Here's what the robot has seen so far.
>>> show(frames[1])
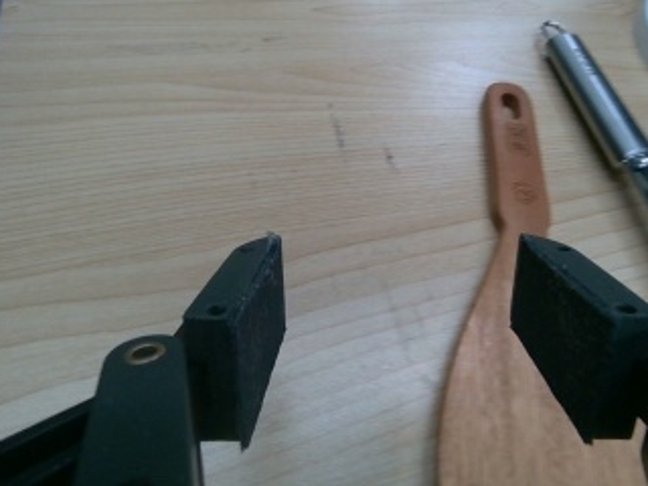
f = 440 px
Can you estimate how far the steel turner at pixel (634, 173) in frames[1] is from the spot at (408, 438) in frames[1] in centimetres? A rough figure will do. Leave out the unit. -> 16
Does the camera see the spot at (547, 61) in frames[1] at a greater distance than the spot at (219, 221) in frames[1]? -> yes
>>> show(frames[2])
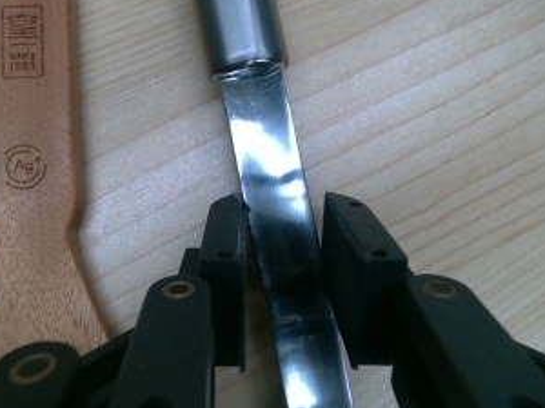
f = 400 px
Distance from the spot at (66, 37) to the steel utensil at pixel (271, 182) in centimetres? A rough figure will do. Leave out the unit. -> 7
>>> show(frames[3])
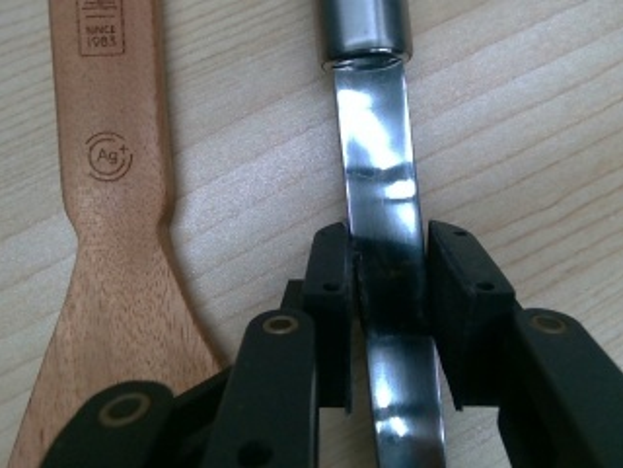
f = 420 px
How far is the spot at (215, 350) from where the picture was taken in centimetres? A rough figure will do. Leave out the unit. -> 11
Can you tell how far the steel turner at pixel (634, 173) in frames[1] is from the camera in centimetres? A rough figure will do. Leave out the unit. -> 20
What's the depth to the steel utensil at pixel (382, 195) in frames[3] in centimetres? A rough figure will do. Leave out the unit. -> 9
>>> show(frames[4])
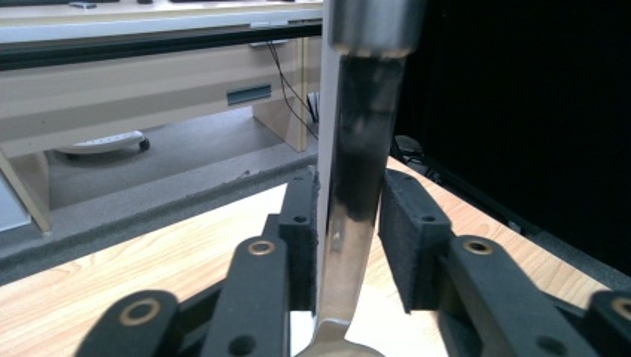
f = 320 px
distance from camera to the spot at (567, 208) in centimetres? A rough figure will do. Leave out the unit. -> 105
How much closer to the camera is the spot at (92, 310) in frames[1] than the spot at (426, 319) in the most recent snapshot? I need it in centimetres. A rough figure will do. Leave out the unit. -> 18
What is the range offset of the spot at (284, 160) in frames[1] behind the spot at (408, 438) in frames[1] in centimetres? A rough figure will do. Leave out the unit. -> 6
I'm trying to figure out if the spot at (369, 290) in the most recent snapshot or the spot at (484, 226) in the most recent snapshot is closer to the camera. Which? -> spot at (369, 290) in the most recent snapshot
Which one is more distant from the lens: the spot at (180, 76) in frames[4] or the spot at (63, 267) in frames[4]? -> spot at (180, 76) in frames[4]
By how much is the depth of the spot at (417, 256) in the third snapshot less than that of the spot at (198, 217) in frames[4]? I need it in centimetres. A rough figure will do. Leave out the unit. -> 37
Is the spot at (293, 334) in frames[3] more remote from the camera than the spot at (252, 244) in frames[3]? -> no
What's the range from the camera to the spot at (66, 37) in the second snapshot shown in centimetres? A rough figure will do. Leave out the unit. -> 10
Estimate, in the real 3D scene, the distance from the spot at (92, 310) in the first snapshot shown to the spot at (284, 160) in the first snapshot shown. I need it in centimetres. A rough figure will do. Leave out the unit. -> 10
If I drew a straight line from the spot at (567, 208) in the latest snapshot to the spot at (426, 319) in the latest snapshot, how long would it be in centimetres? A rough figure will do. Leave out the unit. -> 101
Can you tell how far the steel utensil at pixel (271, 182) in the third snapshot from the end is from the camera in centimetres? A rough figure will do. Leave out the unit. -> 9
